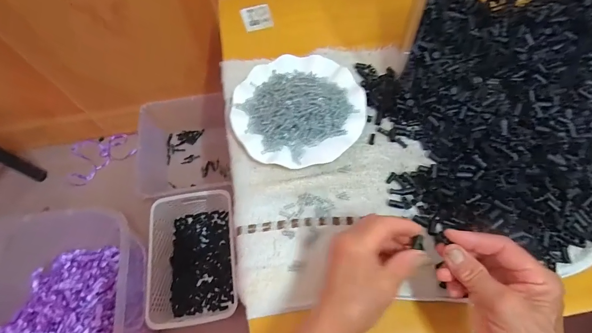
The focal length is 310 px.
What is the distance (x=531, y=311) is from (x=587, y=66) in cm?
34.0

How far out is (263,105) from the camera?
1.416ft

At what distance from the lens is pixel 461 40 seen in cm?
44.2

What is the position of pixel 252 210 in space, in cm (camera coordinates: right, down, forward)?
(-5.6, 5.6, 39.7)

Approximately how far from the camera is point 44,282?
741 mm

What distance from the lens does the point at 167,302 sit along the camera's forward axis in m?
0.78

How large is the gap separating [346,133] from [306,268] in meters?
0.18

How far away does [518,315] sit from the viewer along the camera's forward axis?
24.1 centimetres

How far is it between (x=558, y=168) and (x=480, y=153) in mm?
86

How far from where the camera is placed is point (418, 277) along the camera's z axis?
35.0cm

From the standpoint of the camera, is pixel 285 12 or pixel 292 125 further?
pixel 285 12

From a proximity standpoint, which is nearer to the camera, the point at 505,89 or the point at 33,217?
the point at 505,89

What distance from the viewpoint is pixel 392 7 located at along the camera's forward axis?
0.51 metres

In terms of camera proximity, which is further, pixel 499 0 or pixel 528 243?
pixel 499 0

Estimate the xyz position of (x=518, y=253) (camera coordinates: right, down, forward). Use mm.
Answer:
(190, 74, 264)

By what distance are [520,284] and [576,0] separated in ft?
1.34

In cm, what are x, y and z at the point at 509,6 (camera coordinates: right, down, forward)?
(31.4, -23.6, 45.4)

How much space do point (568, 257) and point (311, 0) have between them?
1.699 ft

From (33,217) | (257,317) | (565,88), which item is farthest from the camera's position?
(33,217)

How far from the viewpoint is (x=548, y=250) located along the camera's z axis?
0.35 meters

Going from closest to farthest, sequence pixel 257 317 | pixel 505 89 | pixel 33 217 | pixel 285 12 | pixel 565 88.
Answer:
pixel 257 317, pixel 565 88, pixel 505 89, pixel 285 12, pixel 33 217

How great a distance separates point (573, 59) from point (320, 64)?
0.33 m

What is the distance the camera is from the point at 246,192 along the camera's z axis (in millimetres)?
407
